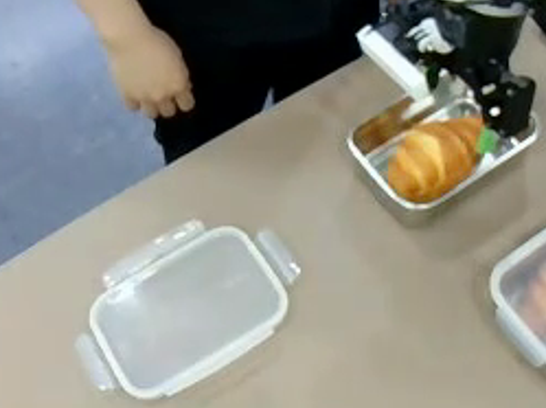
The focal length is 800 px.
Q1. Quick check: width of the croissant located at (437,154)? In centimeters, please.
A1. 9.8 centimeters

